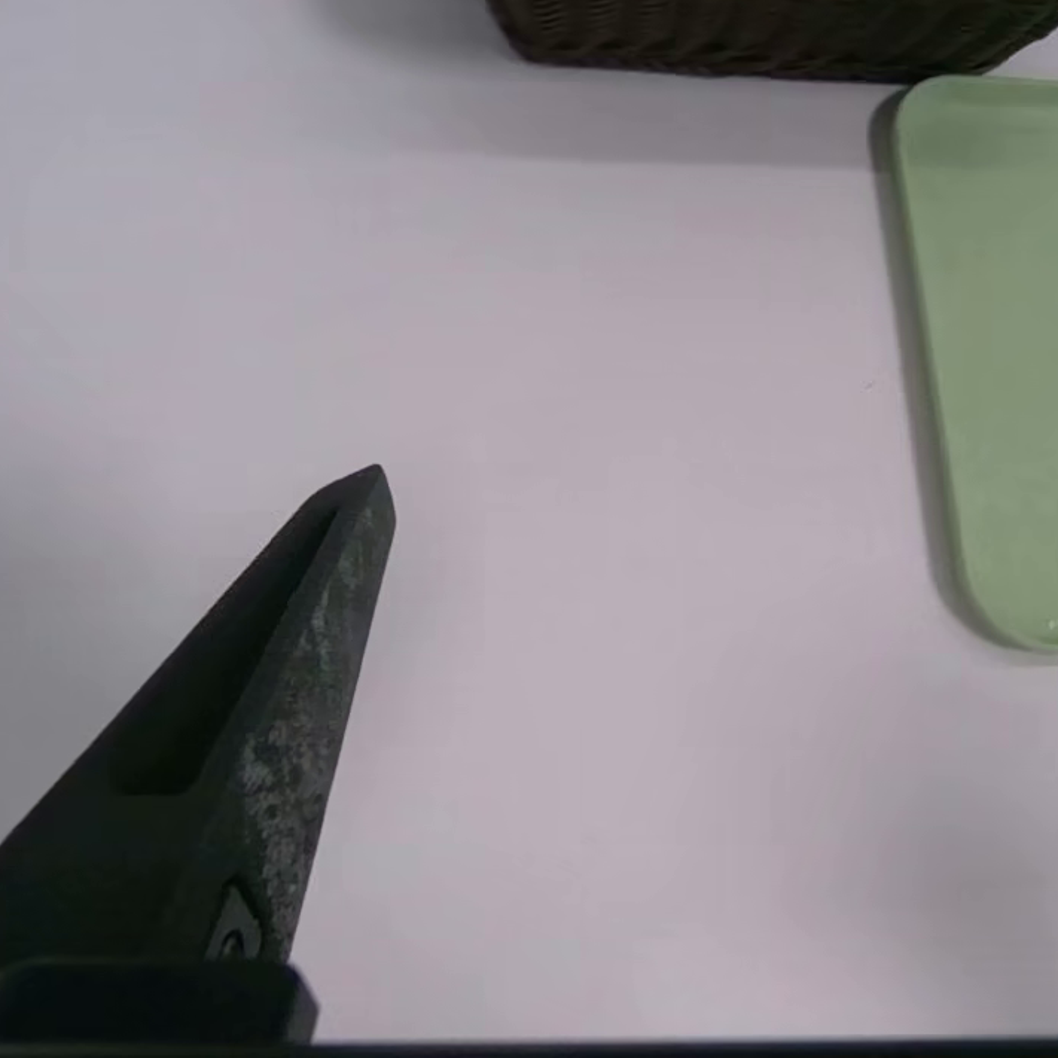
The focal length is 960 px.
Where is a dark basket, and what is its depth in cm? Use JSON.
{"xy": [804, 33], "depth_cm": 40.3}
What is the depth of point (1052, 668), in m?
0.368
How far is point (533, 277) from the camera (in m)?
0.391
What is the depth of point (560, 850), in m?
0.324
